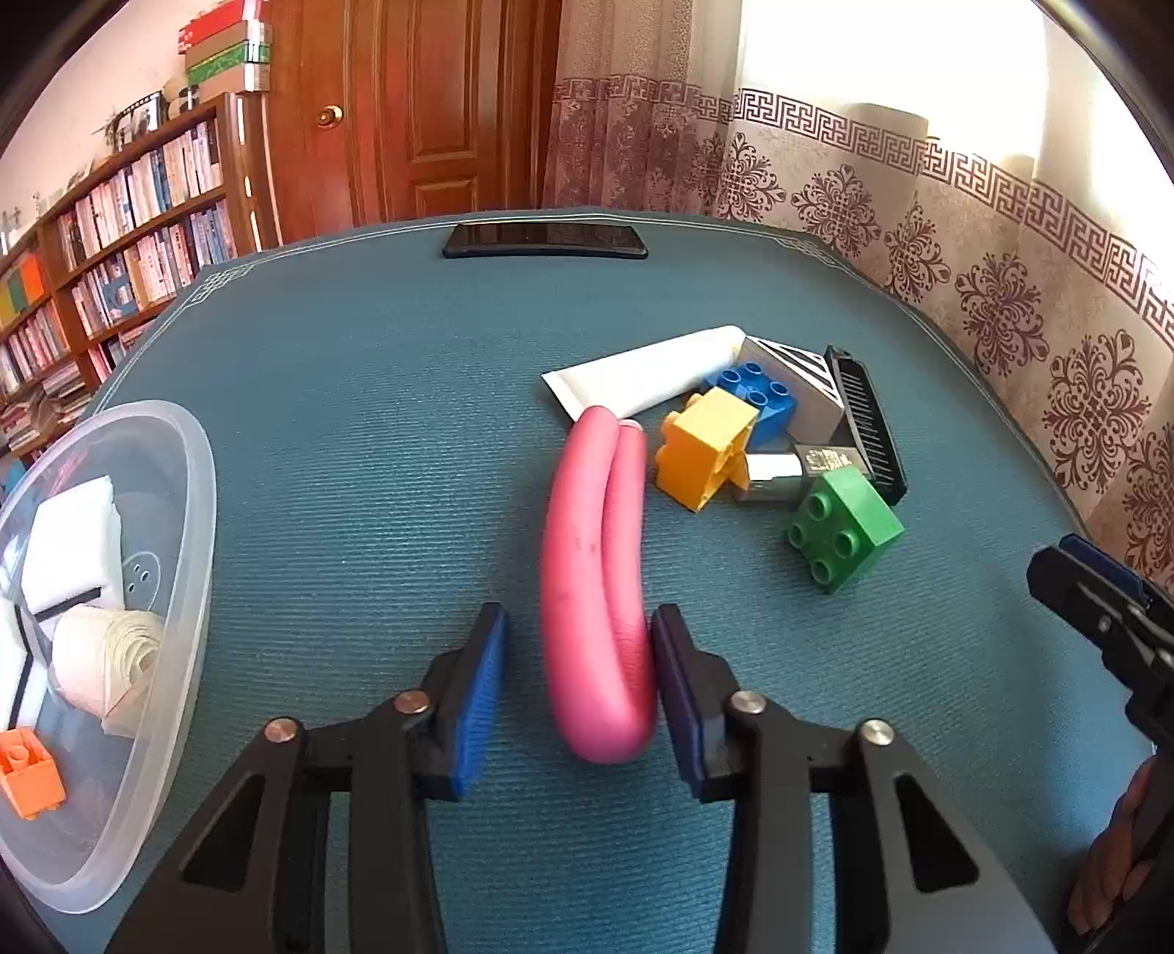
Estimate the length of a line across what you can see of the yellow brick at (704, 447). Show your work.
Physical span: about 4.6 cm
Edges: (694, 512), (715, 387)
Apparent span = sqrt((715 - 694)^2 + (512 - 387)^2) = 127 px
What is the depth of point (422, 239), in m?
0.346
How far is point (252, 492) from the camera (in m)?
0.151
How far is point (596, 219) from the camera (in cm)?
39.5
